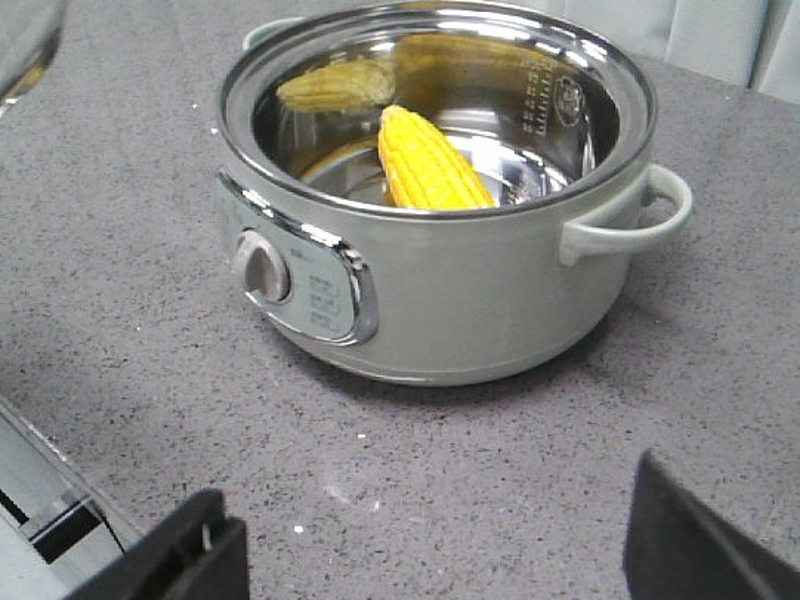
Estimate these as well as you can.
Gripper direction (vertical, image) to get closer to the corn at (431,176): up.
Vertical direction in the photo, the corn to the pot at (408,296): down.
